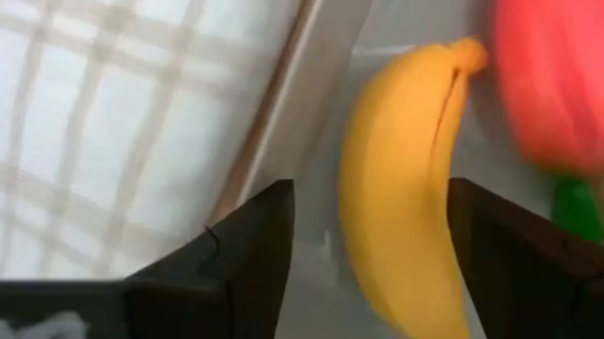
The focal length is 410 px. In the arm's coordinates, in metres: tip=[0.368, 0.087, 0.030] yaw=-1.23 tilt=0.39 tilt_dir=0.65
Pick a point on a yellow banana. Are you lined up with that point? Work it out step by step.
Yellow banana: at (398, 193)
Where the gripper would land: (369, 194)
Error right in the picture ≈ 0.008 m
Error up in the picture ≈ 0.001 m
Picture right, in the arm's axes = (cos(yaw), sin(yaw)) = (cos(-1.23), sin(-1.23)) = (0.334, -0.942)
Picture up, in the arm's axes = (-sin(yaw), cos(yaw)) = (0.942, 0.334)
Move = error right * picture right + error up * picture up = 0.008 * (0.334, -0.942) + 0.001 * (0.942, 0.334) = (0.004, -0.007) m
New position = tip + move = (0.368, 0.087) + (0.004, -0.007) = (0.372, 0.080) m
Distance to move = sqrt(0.004^2 + (-0.007)^2) = 0.008 m
Lined up (within 0.02 m)? 0.008 < 0.02, so yes
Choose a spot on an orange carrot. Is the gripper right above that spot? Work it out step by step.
Orange carrot: at (576, 46)
Where the gripper would land: (369, 194)
Error right in the picture ≈ 0.050 m
Error up in the picture ≈ 0.037 m
Picture right, in the arm's axes = (cos(yaw), sin(yaw)) = (cos(-1.23), sin(-1.23)) = (0.334, -0.942)
Picture up, in the arm's axes = (-sin(yaw), cos(yaw)) = (0.942, 0.334)
Move = error right * picture right + error up * picture up = 0.050 * (0.334, -0.942) + 0.037 * (0.942, 0.334) = (0.052, -0.035) m
New position = tip + move = (0.368, 0.087) + (0.052, -0.035) = (0.420, 0.052) m
Distance to move = sqrt(0.052^2 + (-0.035)^2) = 0.063 m
Lined up (within 0.02 m)? 0.063 >= 0.02, so no
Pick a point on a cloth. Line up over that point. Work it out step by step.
Cloth: at (88, 60)
Where the gripper would land: (369, 194)
Error right in the picture ≈ -0.086 m
Error up in the picture ≈ 0.039 m
Picture right, in the arm's axes = (cos(yaw), sin(yaw)) = (cos(-1.23), sin(-1.23)) = (0.334, -0.942)
Picture up, in the arm's axes = (-sin(yaw), cos(yaw)) = (0.942, 0.334)
Move = error right * picture right + error up * picture up = -0.086 * (0.334, -0.942) + 0.039 * (0.942, 0.334) = (0.008, 0.094) m
New position = tip + move = (0.368, 0.087) + (0.008, 0.094) = (0.376, 0.181) m
Distance to move = sqrt(0.008^2 + 0.094^2) = 0.094 m
Lined up before moving (within 0.02 m)? 0.094 >= 0.02, so no
